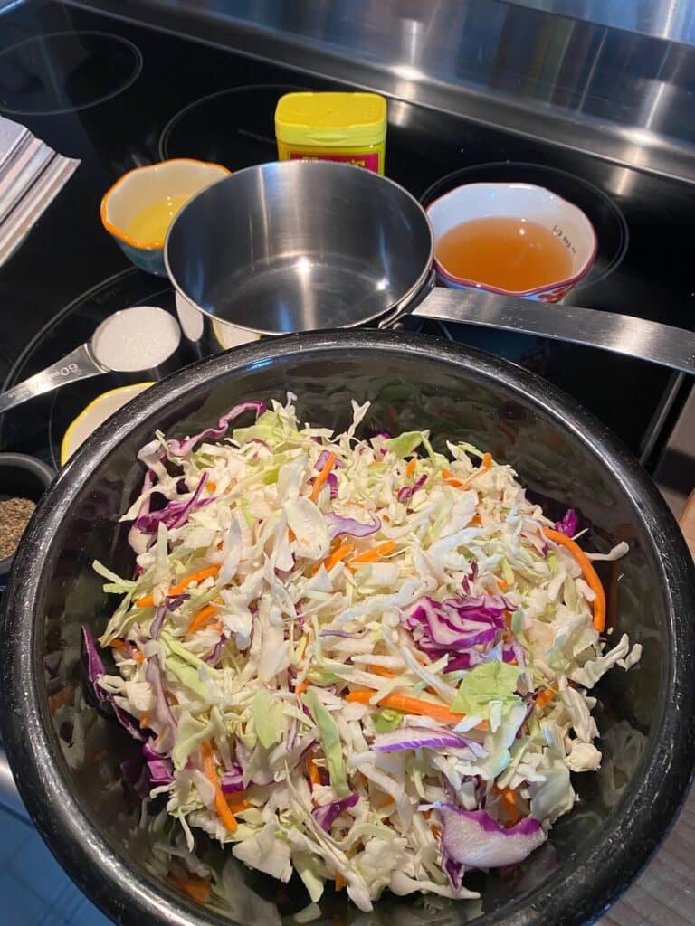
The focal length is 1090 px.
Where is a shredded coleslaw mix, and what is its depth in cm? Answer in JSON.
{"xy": [352, 654], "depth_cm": 44.9}
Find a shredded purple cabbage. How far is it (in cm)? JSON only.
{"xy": [102, 692], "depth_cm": 45.9}
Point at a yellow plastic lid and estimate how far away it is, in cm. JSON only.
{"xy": [331, 118], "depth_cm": 69.2}
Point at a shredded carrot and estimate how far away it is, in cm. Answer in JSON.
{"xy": [409, 705], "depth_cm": 43.5}
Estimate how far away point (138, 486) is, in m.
0.499
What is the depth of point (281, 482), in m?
0.491
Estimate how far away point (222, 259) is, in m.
0.680
